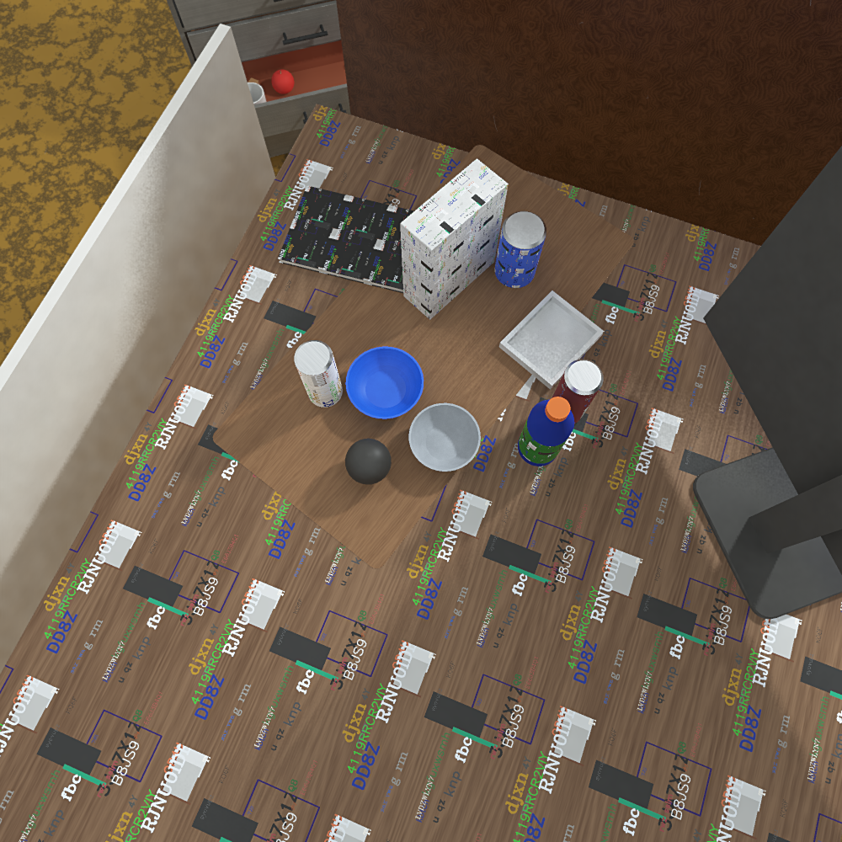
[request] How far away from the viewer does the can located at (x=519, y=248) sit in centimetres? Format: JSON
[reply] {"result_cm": 104.3}
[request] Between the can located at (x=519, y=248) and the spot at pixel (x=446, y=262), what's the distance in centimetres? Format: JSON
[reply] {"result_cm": 11.5}
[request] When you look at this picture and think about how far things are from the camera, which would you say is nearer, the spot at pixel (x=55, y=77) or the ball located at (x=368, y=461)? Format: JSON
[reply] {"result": "ball located at (x=368, y=461)"}
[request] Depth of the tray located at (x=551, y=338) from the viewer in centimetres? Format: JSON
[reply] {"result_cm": 112.1}
